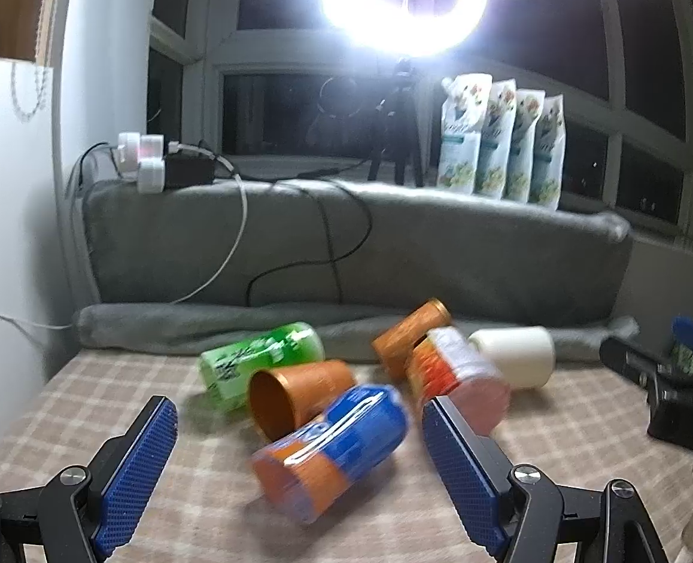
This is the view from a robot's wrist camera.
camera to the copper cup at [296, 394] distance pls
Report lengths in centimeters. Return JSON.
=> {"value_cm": 27.9}
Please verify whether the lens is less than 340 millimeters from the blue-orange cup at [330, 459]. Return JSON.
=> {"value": true}
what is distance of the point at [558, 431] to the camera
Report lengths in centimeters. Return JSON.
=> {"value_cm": 33.0}
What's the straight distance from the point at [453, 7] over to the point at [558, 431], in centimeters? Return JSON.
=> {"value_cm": 59.1}
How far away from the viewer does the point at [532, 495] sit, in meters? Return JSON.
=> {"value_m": 0.065}
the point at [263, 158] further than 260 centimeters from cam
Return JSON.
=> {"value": false}
